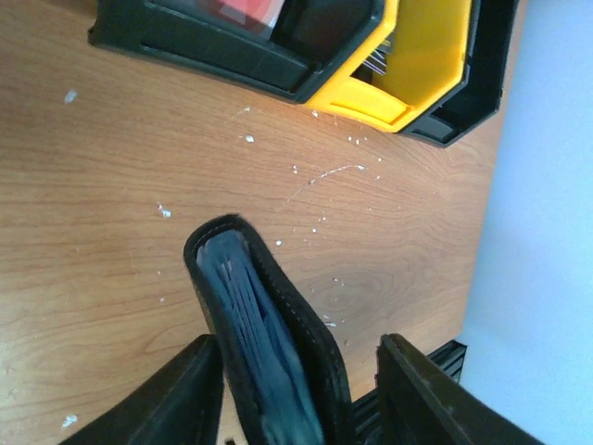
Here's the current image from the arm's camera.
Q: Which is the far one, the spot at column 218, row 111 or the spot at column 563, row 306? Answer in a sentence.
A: Comparing the spot at column 563, row 306 and the spot at column 218, row 111, the more distant object is the spot at column 563, row 306.
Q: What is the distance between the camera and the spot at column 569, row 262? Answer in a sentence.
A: The spot at column 569, row 262 sits 638mm from the camera.
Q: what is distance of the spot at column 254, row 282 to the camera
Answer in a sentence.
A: Measured from the camera, the spot at column 254, row 282 is 105mm away.
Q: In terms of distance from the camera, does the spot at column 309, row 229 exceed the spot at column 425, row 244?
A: No
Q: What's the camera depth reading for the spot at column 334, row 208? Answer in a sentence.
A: From the viewpoint of this photo, the spot at column 334, row 208 is 316mm away.
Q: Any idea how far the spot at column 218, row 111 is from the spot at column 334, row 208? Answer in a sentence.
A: distance from the spot at column 218, row 111 to the spot at column 334, row 208 is roughly 141mm
